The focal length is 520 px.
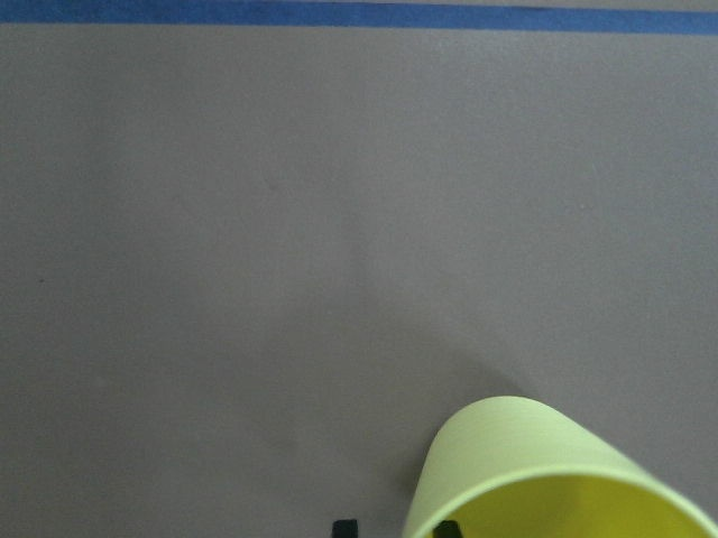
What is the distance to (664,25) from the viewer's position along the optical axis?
0.203 m

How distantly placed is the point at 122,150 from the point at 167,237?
0.035 metres

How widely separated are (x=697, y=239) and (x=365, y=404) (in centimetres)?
14.1

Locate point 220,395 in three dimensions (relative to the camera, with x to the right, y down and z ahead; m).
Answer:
(-0.049, 0.043, 0.182)

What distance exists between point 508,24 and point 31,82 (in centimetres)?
17.5

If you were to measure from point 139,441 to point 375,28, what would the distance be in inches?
6.70

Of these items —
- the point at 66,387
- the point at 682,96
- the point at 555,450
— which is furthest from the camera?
the point at 682,96

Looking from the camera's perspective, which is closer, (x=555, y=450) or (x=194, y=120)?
(x=555, y=450)

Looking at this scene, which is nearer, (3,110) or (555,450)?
(555,450)

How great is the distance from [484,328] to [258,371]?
8.2 centimetres

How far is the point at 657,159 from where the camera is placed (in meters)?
0.199

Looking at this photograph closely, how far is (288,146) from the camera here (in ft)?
0.620

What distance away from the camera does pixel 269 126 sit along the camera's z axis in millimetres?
189

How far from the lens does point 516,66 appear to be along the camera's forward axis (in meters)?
0.197

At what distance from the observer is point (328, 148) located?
19.0 cm

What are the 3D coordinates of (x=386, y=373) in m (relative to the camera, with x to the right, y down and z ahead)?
(0.010, 0.036, 0.187)

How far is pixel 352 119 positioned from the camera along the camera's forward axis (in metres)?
0.191

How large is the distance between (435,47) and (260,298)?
113 mm

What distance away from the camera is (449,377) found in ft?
0.617

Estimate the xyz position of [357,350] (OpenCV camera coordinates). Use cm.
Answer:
(-0.1, 2.8, 18.6)

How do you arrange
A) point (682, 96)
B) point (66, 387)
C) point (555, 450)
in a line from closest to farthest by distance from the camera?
point (555, 450) < point (66, 387) < point (682, 96)

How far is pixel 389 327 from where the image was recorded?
0.188 meters

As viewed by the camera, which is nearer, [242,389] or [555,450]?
[555,450]
